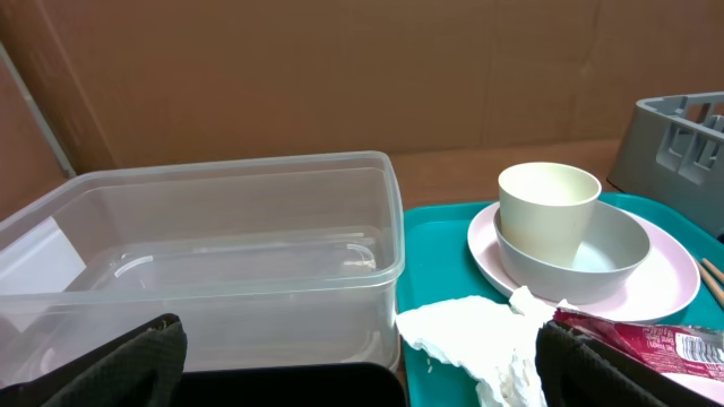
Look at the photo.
### Would a robot be mistaken if it reported that the red sauce packet at column 677, row 349 appears left of the white cup in the camera image?
yes

### Does the white cup appear somewhere other than right of the photo's centre?
no

### In pixel coordinates with the origin at the top-left and y increasing downward, which has the smaller y value: the red sauce packet at column 677, row 349 or the white cup?
the white cup

### Would the white napkin at column 473, row 332 sit on the left once the photo is rotated through 180 degrees?
yes

### Could the gripper sweep through the whole left half of the photo and hit the part of the large pinkish-white plate at column 660, row 289?
no

